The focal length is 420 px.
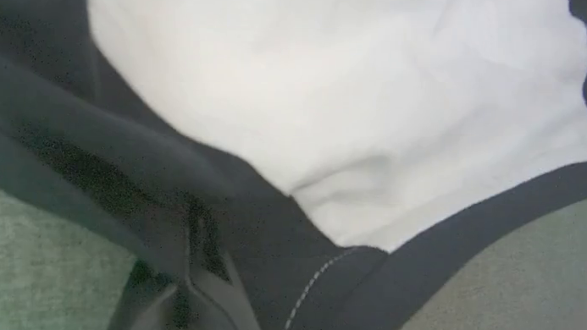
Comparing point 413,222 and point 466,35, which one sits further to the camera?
point 466,35

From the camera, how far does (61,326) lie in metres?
0.080

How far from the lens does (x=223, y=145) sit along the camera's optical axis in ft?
0.341

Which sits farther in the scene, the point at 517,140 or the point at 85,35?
the point at 517,140

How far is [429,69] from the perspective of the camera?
16.6cm

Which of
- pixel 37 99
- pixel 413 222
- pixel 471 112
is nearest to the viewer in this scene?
pixel 37 99

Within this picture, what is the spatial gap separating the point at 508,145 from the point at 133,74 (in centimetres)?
16.8

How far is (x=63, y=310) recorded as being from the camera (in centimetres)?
8.0

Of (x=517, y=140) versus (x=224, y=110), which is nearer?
(x=224, y=110)

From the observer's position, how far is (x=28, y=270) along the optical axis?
0.076 m

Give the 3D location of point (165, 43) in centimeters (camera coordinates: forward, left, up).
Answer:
(9.9, 3.1, 3.0)

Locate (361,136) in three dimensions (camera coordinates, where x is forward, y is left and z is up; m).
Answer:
(0.131, -0.019, 0.008)

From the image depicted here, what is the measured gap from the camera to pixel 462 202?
17.5 cm

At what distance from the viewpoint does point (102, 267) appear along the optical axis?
0.281 ft

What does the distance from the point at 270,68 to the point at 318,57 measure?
1.9 cm

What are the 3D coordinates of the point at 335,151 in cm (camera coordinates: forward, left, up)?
(12.5, -1.1, 0.4)

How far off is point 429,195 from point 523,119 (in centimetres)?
7.7

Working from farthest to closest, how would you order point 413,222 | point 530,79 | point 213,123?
point 530,79
point 413,222
point 213,123

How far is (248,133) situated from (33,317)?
0.217 feet

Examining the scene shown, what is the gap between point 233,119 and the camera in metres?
0.108

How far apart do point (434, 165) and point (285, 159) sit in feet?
0.251

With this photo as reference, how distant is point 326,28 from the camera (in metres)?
0.133

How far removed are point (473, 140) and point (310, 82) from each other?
0.091 meters
